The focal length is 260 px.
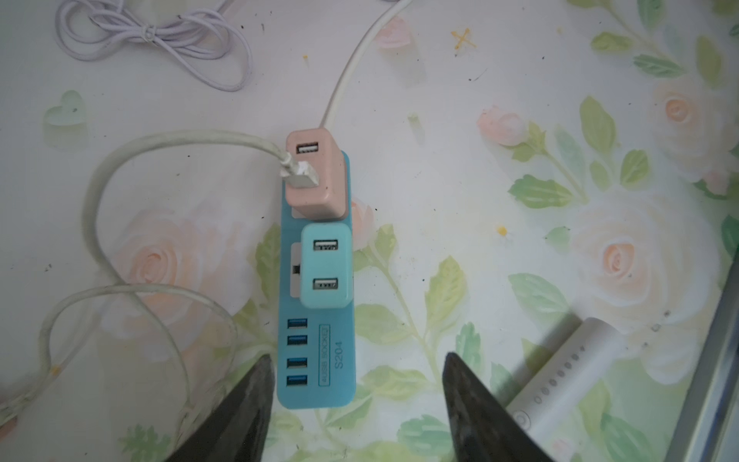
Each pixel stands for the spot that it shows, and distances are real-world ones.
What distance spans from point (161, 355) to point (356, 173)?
0.640 feet

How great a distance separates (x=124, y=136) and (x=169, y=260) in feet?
0.368

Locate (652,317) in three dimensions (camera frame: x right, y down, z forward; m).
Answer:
(0.227, 0.069, 0.202)

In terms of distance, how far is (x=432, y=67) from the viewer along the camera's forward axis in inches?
9.52

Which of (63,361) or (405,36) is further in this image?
(405,36)

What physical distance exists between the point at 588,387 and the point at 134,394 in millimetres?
311

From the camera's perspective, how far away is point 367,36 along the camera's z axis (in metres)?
0.247

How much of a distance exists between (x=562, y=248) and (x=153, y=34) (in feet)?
1.274

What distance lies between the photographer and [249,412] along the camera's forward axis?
76 mm

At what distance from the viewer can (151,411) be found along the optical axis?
182 millimetres

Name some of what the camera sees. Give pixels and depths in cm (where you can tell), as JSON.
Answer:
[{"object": "white cable", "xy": [120, 160]}, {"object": "mint adapter", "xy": [325, 265], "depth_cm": 13.0}, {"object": "pink adapter", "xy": [325, 196], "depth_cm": 13.5}, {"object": "blue power strip", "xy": [344, 331], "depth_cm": 16.6}, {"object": "USB plug", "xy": [297, 179], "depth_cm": 12.5}]

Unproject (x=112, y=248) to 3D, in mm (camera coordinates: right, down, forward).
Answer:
(-195, 18, 204)

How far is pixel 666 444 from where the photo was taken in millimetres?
186

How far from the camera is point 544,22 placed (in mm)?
254

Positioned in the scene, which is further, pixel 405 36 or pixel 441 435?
pixel 405 36

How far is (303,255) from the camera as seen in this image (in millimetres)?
132

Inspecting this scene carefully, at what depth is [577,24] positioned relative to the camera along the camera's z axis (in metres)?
0.255
